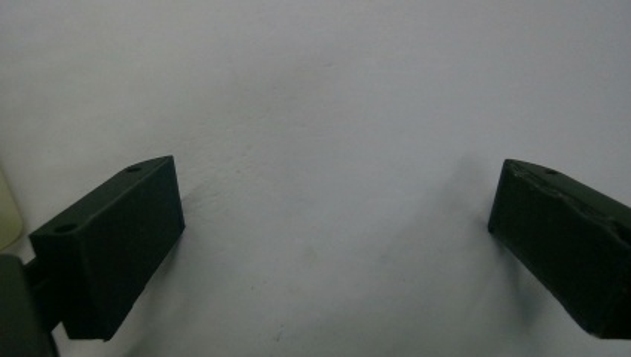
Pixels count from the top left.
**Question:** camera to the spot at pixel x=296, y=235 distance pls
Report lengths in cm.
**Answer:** 9.6 centimeters

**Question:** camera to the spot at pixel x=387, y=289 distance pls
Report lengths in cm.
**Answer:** 9.1 centimeters

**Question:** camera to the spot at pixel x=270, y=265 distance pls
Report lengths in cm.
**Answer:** 9.3 centimeters

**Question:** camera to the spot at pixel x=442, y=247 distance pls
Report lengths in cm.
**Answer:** 9.6 centimeters

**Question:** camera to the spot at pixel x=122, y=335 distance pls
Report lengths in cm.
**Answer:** 8.4 centimeters

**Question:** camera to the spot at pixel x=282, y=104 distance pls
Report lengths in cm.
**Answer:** 11.6 centimeters

